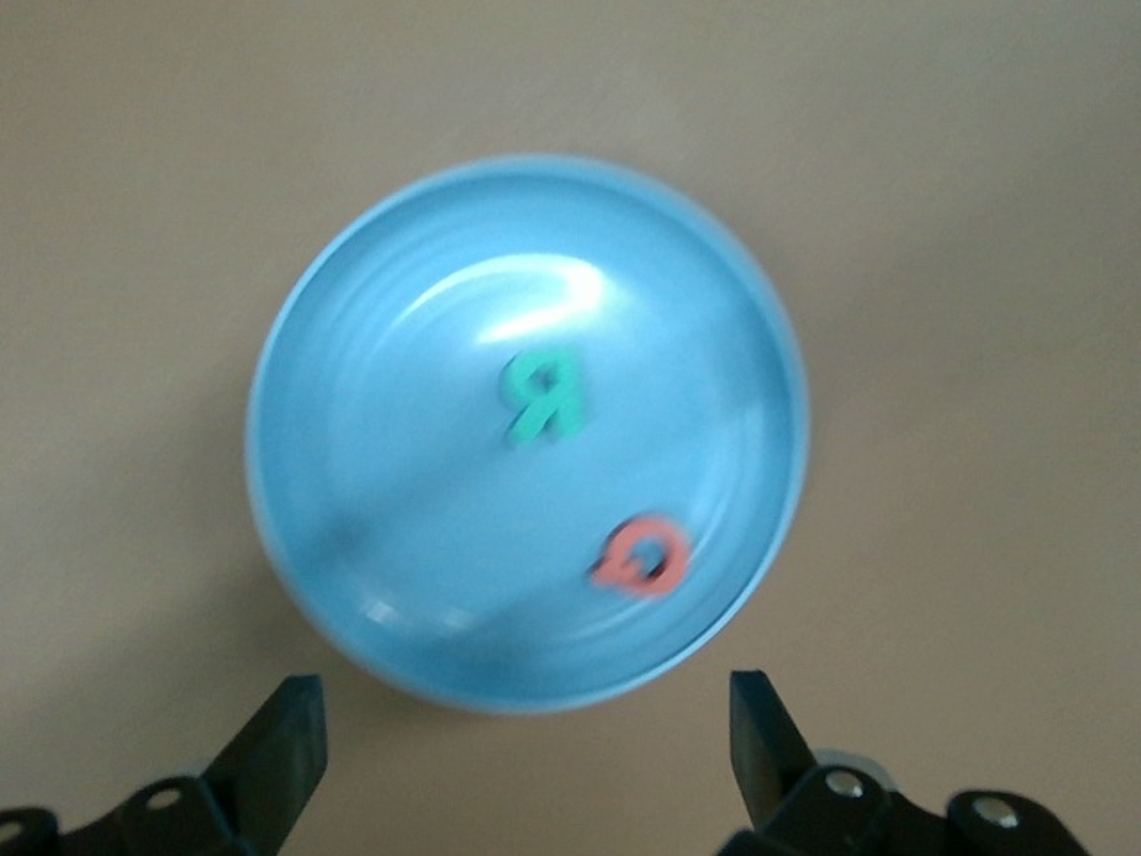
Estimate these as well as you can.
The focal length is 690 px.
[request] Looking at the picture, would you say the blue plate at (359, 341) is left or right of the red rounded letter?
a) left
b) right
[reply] a) left
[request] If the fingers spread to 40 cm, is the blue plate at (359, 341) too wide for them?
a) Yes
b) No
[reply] b) No
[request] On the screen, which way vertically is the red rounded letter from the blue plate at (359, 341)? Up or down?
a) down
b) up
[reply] a) down
